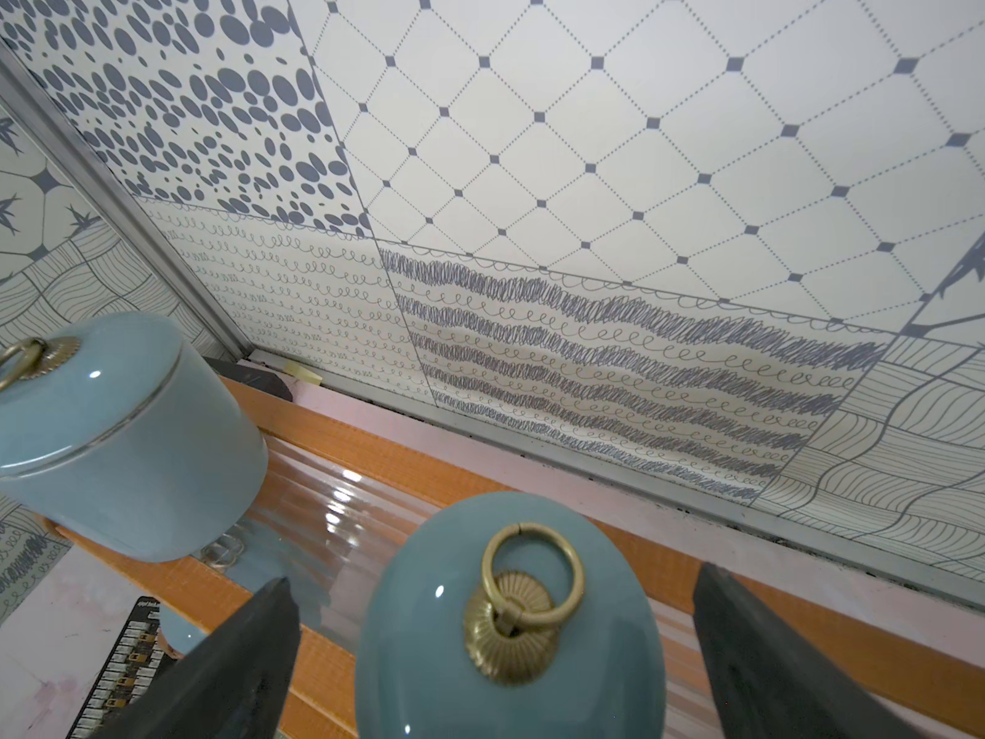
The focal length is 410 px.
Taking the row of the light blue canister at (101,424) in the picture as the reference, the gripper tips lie below it.
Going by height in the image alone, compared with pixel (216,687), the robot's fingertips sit higher.
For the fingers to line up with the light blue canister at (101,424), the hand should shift 0.141 m to the left.
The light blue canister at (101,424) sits 0.148 m from the camera.
